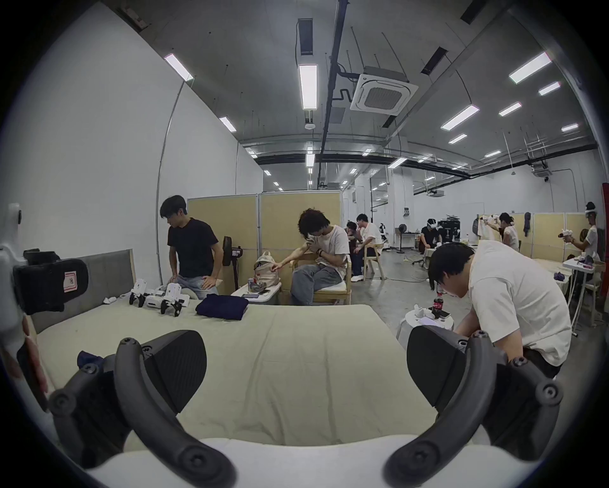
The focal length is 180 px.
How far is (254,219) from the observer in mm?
2129

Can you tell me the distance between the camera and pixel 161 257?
162.3 centimetres

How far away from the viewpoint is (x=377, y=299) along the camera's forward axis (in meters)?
2.37

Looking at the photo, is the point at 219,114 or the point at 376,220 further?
the point at 376,220

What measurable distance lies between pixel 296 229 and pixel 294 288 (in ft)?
2.75

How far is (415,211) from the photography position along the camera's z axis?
7.02 m

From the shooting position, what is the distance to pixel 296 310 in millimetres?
1079

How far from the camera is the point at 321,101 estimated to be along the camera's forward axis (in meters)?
4.52

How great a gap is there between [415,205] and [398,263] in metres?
4.12

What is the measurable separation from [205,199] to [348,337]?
2238 millimetres

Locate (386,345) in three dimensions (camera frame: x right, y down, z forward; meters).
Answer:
(0.354, 0.440, 0.654)

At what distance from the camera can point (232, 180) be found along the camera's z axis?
140.96 inches

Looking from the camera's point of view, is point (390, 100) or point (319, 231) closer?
point (319, 231)

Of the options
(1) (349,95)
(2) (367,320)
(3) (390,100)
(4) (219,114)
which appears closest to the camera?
(2) (367,320)

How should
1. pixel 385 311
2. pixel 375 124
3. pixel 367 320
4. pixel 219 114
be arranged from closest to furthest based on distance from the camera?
pixel 367 320 < pixel 385 311 < pixel 219 114 < pixel 375 124

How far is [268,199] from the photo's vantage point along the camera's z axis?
2114 mm

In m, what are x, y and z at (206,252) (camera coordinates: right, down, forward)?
(-0.859, 0.068, 1.427)

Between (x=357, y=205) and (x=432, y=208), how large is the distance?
135.53 inches

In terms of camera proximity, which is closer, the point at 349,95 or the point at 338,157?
the point at 349,95

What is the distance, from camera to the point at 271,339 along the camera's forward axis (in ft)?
2.46

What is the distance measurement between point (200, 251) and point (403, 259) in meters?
5.39

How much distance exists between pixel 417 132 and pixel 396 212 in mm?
3431

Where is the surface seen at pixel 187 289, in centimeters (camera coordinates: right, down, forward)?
(-98.1, 38.1, 127.8)
